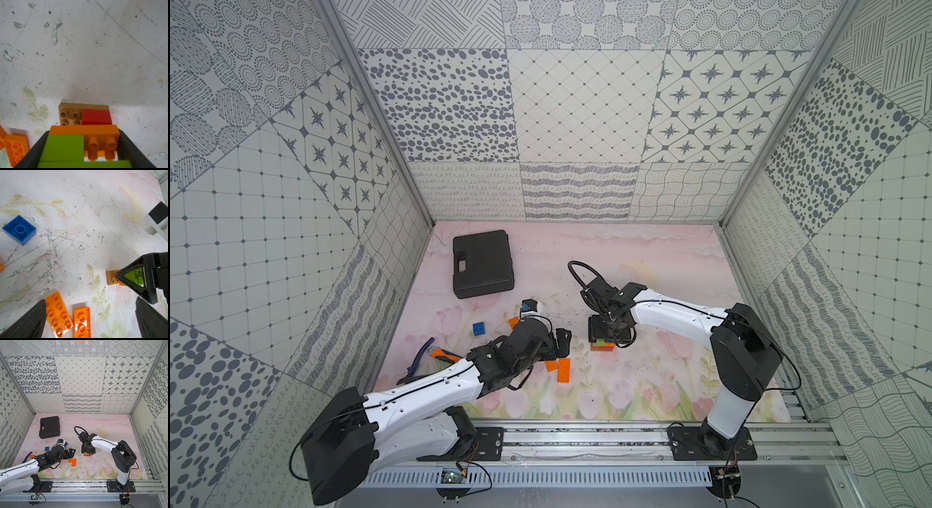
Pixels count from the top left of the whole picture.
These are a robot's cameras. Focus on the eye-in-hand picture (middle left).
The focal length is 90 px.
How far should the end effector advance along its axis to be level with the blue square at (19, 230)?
92 millimeters.

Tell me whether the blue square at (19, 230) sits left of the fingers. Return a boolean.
True

